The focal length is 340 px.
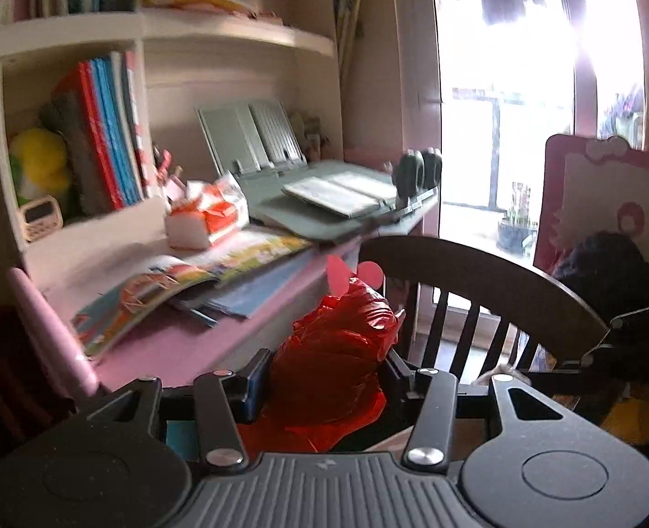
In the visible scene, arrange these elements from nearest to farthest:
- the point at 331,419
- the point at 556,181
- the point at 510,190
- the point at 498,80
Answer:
the point at 331,419 → the point at 556,181 → the point at 498,80 → the point at 510,190

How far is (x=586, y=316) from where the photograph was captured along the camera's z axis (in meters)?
0.288

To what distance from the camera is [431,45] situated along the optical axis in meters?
1.026

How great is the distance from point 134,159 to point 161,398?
58.8cm

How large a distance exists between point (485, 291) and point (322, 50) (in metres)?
0.974

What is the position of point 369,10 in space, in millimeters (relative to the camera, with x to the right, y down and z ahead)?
(160, -919, 990)

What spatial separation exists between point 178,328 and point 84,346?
112mm

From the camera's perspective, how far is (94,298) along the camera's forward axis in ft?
1.223

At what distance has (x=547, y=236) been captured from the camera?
0.927m

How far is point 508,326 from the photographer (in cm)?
40.8

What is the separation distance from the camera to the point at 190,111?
2.669 feet

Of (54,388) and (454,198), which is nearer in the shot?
(54,388)

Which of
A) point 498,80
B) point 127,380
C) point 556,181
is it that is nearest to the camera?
point 127,380

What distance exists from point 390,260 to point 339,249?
0.082 meters

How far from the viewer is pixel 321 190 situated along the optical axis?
698 millimetres

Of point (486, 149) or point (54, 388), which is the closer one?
point (54, 388)

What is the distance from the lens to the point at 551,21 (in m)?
0.853

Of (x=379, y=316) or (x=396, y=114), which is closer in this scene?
(x=379, y=316)

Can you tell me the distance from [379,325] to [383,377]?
1.9 centimetres

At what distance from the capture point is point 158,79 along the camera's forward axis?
0.703 m

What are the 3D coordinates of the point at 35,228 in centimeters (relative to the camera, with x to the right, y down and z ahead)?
(-46.7, -6.2, 40.9)

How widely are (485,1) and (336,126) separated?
84.0 cm

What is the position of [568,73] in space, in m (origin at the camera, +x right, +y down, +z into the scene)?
(0.914, -0.726, 0.901)
